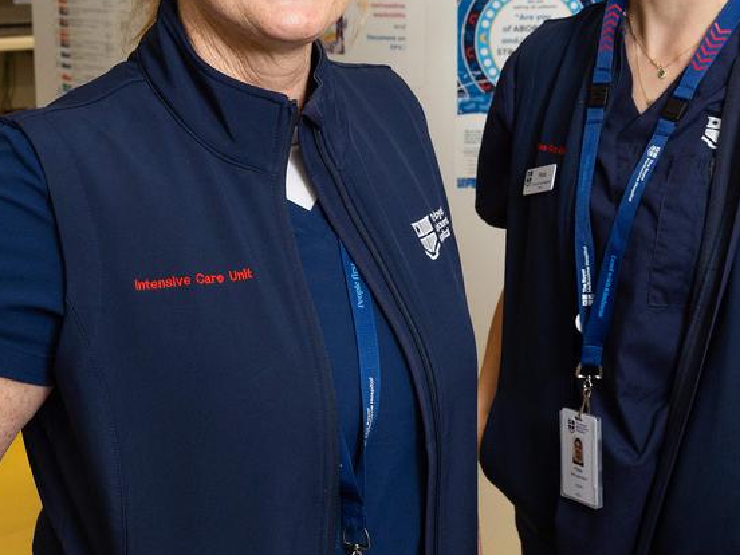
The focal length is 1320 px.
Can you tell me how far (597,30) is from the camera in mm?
1717

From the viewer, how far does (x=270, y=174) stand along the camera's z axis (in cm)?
117

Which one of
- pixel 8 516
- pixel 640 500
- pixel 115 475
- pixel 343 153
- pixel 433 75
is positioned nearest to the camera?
pixel 115 475

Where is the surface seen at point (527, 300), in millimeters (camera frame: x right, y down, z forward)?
(202, 30, 1689)

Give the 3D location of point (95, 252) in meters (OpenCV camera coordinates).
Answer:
(-0.22, -0.02, 1.06)

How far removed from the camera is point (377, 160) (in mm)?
1340

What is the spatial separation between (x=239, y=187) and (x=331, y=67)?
0.25m

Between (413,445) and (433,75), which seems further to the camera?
(433,75)

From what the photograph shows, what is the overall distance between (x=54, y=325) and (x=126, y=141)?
0.17 m

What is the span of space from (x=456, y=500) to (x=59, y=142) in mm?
515

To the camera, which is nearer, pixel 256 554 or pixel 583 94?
pixel 256 554

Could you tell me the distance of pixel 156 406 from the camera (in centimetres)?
109

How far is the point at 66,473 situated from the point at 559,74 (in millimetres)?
901

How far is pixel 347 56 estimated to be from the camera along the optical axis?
2.84 metres

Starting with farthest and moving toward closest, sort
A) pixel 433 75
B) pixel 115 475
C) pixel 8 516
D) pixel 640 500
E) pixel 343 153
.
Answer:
1. pixel 8 516
2. pixel 433 75
3. pixel 640 500
4. pixel 343 153
5. pixel 115 475

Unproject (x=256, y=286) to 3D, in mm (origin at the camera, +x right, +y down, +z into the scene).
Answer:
(-95, 7, 1130)

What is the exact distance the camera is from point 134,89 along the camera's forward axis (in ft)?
3.83

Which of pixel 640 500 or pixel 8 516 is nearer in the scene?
pixel 640 500

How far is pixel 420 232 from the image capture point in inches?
52.4

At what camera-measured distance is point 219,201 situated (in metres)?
1.14

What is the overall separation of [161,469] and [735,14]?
892 mm

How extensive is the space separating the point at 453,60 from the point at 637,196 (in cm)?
125

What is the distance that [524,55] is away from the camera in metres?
1.83
